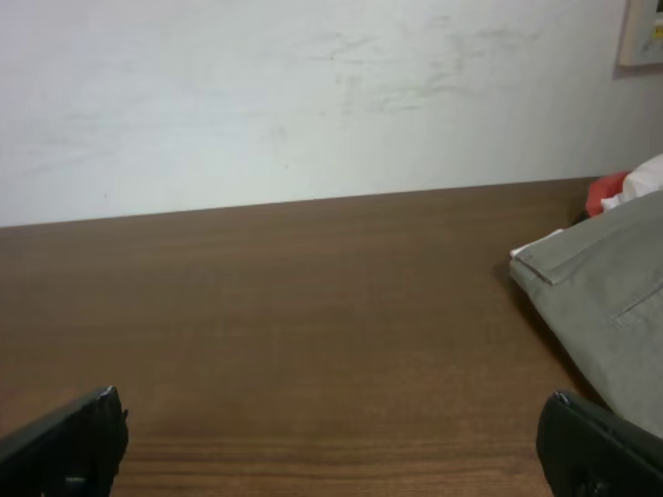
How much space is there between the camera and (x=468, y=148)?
1.966 ft

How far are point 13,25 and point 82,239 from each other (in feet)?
0.887

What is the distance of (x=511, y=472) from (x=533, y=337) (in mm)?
126

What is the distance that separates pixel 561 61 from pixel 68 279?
25.33 inches

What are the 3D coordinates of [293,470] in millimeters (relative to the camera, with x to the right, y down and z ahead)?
(-23, 136, 274)

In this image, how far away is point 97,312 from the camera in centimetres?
44.3

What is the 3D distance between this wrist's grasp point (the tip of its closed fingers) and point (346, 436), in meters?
0.215

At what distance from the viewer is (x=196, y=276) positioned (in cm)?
48.5

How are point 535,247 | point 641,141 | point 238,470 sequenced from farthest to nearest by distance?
point 641,141 > point 535,247 > point 238,470

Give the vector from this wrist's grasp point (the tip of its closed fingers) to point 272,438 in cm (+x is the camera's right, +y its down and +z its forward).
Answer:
(-3.8, 9.1, 20.0)

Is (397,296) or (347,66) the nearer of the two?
(397,296)

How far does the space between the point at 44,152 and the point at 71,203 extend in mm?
77

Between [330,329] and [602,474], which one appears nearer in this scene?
[602,474]

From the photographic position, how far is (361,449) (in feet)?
0.924

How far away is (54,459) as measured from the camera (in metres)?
0.071

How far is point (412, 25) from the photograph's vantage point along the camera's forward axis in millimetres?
532

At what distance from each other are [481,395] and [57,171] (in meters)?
0.617

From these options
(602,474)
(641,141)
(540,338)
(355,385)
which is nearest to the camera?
(602,474)

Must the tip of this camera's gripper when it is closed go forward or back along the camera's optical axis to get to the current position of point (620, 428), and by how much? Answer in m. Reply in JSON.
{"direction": "back", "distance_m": 0.021}

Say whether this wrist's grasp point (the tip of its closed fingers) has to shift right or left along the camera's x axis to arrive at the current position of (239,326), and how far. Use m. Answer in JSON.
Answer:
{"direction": "left", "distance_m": 0.082}

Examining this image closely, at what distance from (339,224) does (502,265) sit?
0.661ft

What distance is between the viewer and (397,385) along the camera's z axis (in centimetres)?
32.4

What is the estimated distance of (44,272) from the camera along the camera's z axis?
527 mm

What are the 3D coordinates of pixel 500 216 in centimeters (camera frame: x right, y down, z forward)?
(20.4, -3.9, 53.8)

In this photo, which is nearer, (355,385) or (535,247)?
(355,385)

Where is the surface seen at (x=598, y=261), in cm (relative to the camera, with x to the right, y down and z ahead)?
(21.8, 1.1, 36.2)

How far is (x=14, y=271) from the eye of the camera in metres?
0.538
